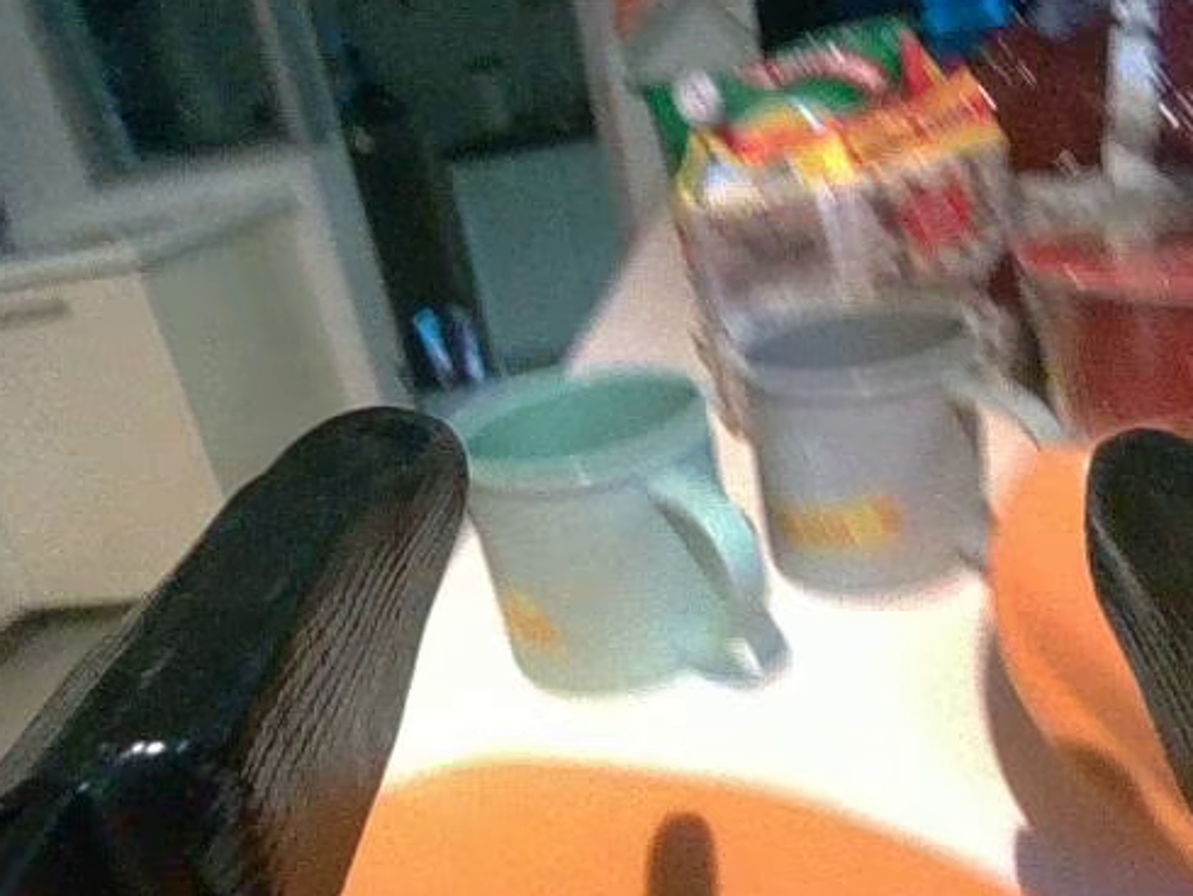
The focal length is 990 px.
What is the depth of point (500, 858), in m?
0.23
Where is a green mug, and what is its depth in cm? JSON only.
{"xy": [624, 561], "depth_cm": 28.2}
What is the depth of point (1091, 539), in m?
0.10
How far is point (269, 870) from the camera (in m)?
0.06
